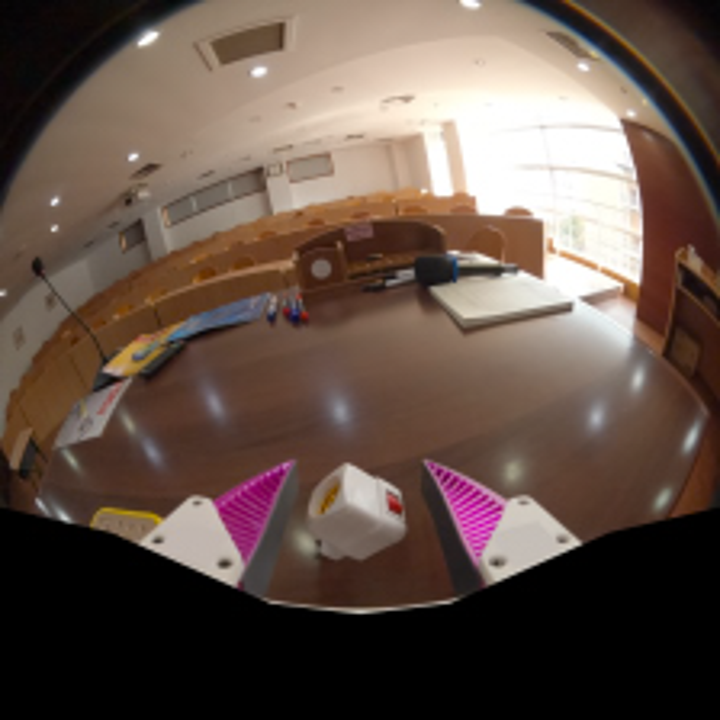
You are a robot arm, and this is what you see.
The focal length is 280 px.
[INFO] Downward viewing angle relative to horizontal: 32°
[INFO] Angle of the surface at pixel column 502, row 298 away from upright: 89°
